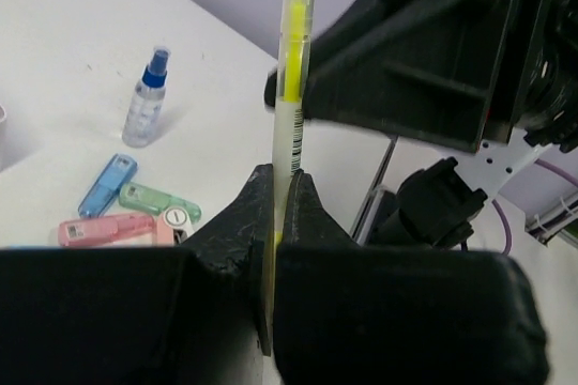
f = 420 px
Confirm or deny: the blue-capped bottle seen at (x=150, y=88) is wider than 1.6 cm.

Yep.

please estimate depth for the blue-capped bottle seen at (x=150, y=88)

Depth: 43.4 cm.

